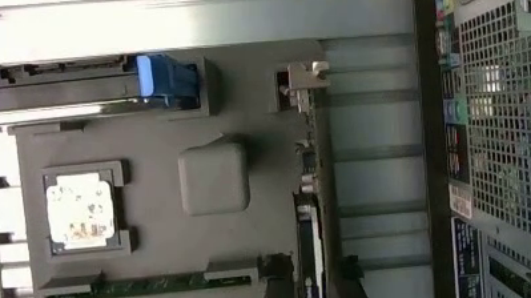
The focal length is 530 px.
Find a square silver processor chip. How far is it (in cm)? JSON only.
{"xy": [80, 205], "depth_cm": 35.3}
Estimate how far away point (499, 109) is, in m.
0.272
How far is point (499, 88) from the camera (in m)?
0.270
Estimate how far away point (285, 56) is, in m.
0.367
